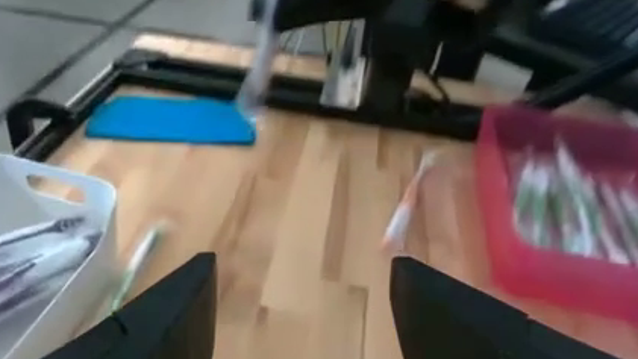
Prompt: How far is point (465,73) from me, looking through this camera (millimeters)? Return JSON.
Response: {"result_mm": 891}

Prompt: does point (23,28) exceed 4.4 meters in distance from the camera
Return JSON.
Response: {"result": false}

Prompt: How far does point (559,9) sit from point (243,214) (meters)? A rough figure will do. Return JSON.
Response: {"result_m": 0.65}

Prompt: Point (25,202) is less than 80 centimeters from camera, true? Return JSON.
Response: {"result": true}

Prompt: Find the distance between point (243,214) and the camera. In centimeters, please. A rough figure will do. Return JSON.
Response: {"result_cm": 49}

